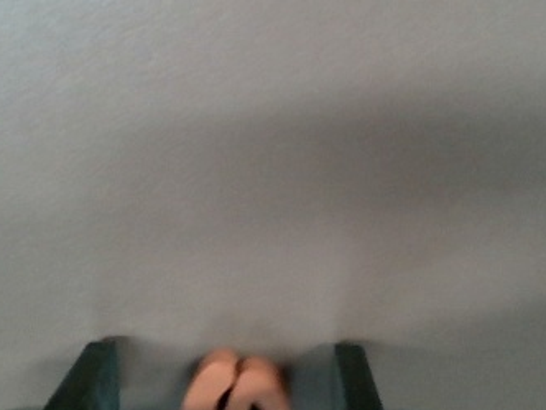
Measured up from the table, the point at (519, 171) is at zero centimetres.
